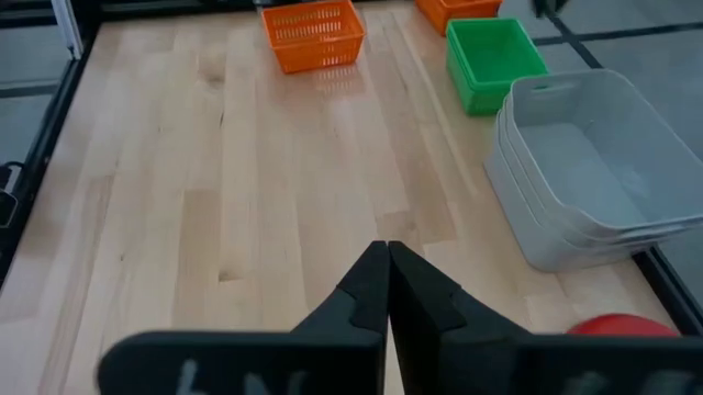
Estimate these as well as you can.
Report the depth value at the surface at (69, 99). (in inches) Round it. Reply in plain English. From where the picture was taken, the surface at (69, 99) is about 22 in away.
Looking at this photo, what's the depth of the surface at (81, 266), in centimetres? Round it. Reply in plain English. The distance from the camera to the surface at (81, 266) is 40 cm.
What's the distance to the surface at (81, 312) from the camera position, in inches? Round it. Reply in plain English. The surface at (81, 312) has a depth from the camera of 15 in.
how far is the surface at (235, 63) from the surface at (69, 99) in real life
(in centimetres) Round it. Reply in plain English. distance from the surface at (69, 99) to the surface at (235, 63) is roughly 26 cm
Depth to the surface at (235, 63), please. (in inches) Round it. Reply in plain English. Measured from the camera, the surface at (235, 63) is 24 in away.
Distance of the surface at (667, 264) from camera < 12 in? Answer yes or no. no
